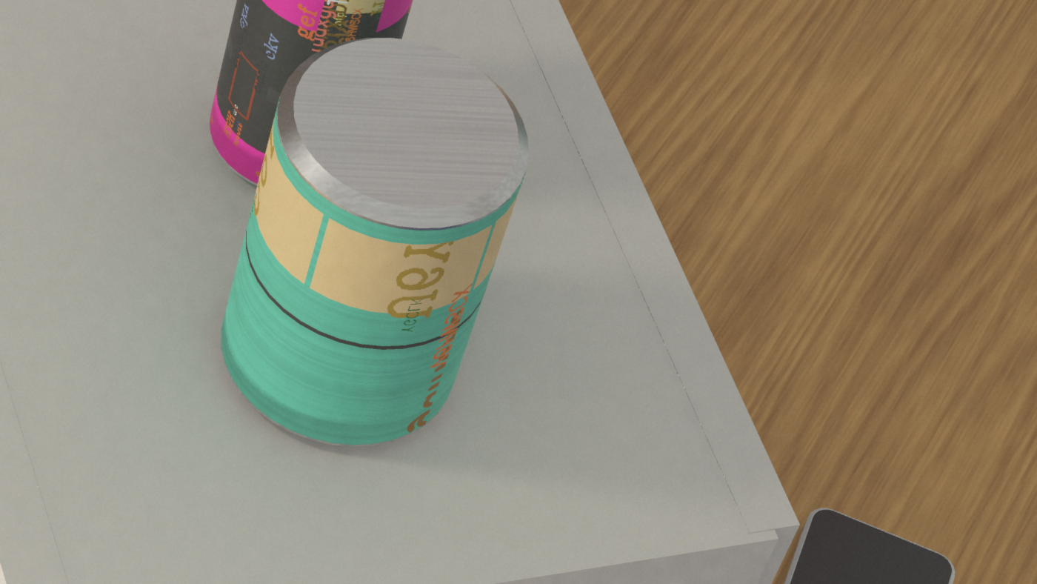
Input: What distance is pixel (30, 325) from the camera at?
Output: ~41.0 in
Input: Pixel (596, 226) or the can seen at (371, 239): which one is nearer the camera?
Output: the can seen at (371, 239)
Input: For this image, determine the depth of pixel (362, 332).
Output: ~39.1 in
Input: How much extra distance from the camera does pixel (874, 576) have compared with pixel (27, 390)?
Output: ~18.5 in
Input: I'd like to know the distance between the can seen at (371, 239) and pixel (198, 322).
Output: ~4.5 in
